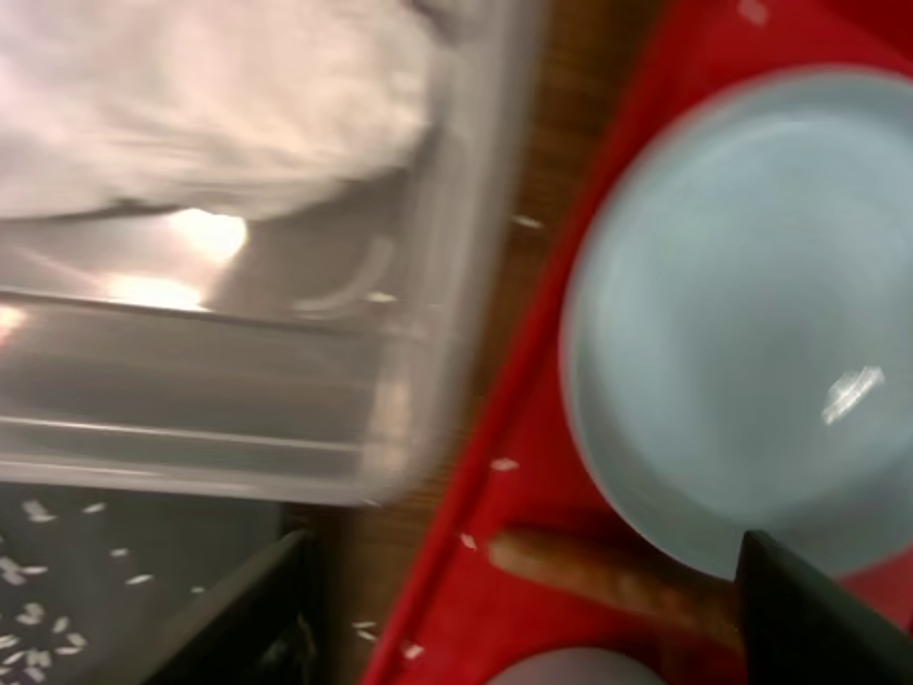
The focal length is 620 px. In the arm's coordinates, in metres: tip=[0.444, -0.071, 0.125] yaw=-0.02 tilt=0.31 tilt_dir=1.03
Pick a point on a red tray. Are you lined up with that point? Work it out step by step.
Red tray: at (499, 463)
Where the gripper would land: (477, 370)
Offset right in the image ≈ 0.009 m
Offset up in the image ≈ -0.036 m
Image right, in the arm's axes = (cos(yaw), sin(yaw)) = (cos(-0.02), sin(-0.02)) = (1.000, -0.020)
Image up, in the arm's axes = (-sin(yaw), cos(yaw)) = (0.020, 1.000)
Move = offset right × image right + offset up × image up = 0.009 × (1.000, -0.020) + (-0.036) × (0.020, 1.000) = (0.008, -0.036) m
Goal = tip + move = (0.444, -0.071) + (0.008, -0.036) = (0.452, -0.107) m
Distance to move = √(0.008² + (-0.036)²) = 0.037 m
Lined up (within 0.02 m)? 0.037 ≥ 0.02, so no
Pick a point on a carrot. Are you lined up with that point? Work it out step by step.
Carrot: at (611, 579)
Where the gripper would land: (477, 370)
Offset right in the image ≈ 0.048 m
Offset up in the image ≈ -0.075 m
Image right, in the arm's axes = (cos(yaw), sin(yaw)) = (cos(-0.02), sin(-0.02)) = (1.000, -0.020)
Image up, in the arm's axes = (-sin(yaw), cos(yaw)) = (0.020, 1.000)
Move = offset right × image right + offset up × image up = 0.048 × (1.000, -0.020) + (-0.075) × (0.020, 1.000) = (0.046, -0.076) m
Goal = tip + move = (0.444, -0.071) + (0.046, -0.076) = (0.490, -0.147) m
Distance to move = √(0.046² + (-0.076)²) = 0.089 m
Lined up (within 0.02 m)? 0.089 ≥ 0.02, so no
